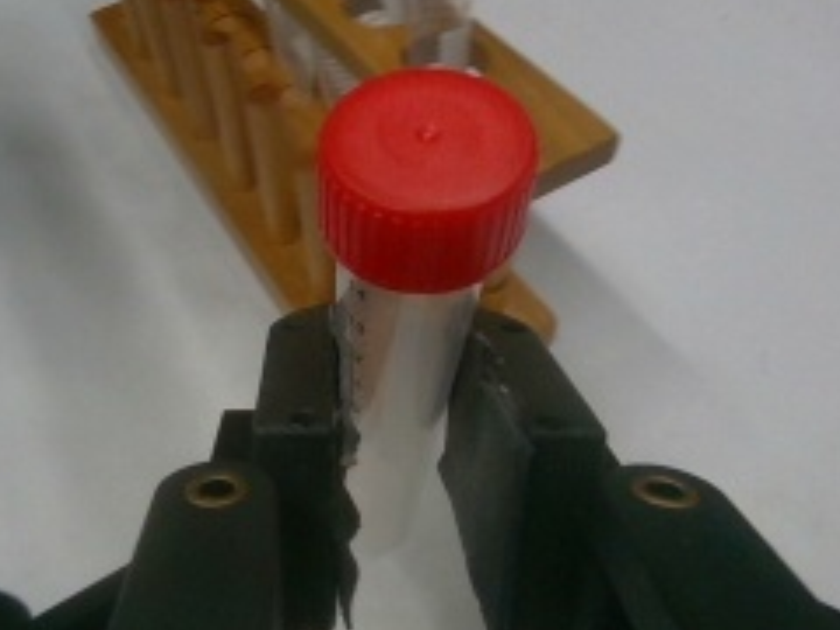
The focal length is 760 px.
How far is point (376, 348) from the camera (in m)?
0.081
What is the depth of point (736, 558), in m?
0.062
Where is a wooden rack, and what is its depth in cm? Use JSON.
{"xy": [183, 36], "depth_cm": 25.0}
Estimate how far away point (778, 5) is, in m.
0.343
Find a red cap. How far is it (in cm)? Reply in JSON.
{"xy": [428, 148], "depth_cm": 5.6}
